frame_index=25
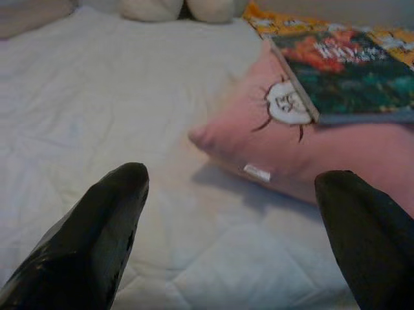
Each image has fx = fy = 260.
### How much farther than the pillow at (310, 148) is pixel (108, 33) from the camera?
Approx. 606 mm.

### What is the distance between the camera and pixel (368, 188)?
Approx. 79 mm.

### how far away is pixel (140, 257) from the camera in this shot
Approx. 275 mm.

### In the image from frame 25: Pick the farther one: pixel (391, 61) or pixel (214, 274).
Pixel (391, 61).

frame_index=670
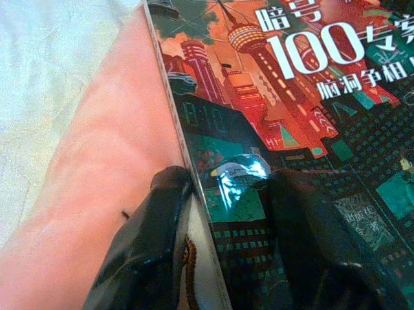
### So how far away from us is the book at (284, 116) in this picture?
Approx. 116 mm.

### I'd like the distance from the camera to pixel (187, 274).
Approx. 89 mm.

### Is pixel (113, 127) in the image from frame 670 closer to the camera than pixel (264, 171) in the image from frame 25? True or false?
True.

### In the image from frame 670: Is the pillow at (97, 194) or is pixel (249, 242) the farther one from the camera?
The pillow at (97, 194).

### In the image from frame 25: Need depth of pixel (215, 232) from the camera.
Approx. 293 mm.

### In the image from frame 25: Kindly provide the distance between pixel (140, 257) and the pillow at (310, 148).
Approx. 210 mm.

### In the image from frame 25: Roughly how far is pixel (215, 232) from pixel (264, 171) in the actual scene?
Approx. 87 mm.

